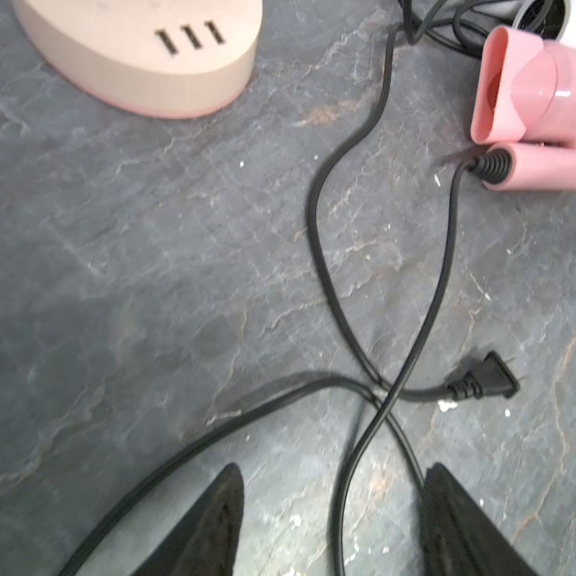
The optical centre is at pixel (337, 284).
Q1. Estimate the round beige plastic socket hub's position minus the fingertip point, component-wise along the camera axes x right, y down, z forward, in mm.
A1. (-76, -146, 45)

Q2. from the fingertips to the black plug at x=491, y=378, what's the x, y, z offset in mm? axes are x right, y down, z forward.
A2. (98, 2, 110)

